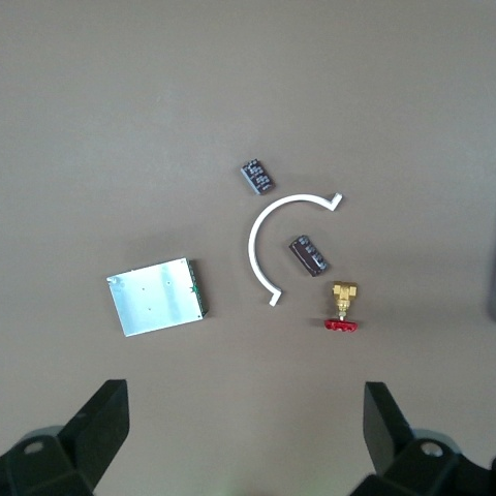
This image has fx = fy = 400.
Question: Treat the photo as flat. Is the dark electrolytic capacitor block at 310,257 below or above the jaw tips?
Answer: above

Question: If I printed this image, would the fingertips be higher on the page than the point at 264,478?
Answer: yes

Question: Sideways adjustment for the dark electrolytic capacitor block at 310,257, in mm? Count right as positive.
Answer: 69

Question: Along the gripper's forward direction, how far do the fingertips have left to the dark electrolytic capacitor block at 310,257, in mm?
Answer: 444

